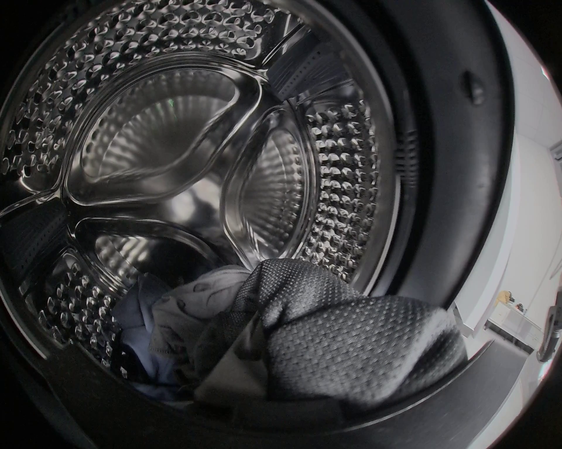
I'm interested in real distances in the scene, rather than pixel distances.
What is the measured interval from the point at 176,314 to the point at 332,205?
1.063 ft

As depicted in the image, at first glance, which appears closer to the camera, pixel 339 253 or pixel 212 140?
pixel 212 140

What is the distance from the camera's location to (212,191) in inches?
8.52

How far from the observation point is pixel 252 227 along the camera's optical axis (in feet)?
0.974

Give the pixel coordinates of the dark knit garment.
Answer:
(351, 345)

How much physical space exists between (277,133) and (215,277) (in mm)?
281

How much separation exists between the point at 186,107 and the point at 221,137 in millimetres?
78

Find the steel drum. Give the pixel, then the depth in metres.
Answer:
(176, 134), 0.175 metres

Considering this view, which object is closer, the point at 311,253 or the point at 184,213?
the point at 184,213

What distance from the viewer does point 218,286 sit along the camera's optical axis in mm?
171

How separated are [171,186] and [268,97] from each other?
232 millimetres

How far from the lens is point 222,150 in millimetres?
210

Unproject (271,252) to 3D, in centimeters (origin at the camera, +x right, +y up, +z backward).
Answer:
(-2.2, -6.9, -36.4)

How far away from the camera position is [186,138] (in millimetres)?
182

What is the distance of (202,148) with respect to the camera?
0.638 feet

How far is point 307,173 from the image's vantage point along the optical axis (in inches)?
14.06

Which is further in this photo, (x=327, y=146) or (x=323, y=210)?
(x=323, y=210)

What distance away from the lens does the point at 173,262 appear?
0.225 meters

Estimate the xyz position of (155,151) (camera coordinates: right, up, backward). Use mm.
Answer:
(-178, 103, -165)
